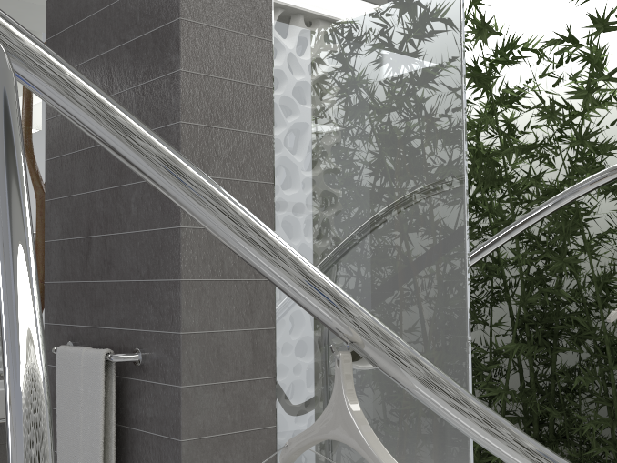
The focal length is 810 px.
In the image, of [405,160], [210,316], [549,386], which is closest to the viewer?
[210,316]

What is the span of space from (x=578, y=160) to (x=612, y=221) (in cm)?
53

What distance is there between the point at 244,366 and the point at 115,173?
0.66m

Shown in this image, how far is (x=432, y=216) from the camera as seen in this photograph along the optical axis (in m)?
2.70

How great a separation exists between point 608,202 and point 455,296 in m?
3.22

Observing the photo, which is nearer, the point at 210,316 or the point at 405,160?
the point at 210,316

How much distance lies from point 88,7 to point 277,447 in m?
1.41

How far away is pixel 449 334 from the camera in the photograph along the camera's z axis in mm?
2727

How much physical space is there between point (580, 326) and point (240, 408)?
3.48 m

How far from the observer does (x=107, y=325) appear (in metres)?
2.27

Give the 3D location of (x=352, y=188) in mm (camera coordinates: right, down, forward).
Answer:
(133, -129, 2450)

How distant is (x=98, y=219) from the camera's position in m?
2.34

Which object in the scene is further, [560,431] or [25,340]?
[560,431]

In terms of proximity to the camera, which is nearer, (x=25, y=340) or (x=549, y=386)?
(x=25, y=340)

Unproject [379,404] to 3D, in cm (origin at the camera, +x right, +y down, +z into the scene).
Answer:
(22, 53, 248)

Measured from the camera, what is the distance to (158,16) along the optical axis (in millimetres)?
2128

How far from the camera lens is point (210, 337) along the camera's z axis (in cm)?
206

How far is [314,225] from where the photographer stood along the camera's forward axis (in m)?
2.33

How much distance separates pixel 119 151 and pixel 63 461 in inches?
59.5

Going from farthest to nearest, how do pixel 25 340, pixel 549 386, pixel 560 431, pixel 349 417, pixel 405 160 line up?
pixel 549 386 > pixel 560 431 > pixel 405 160 > pixel 349 417 > pixel 25 340

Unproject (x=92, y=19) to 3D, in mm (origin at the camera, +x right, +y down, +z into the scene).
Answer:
(-648, -636, 2406)

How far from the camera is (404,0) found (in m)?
2.66

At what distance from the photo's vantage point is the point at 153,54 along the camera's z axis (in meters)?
2.14
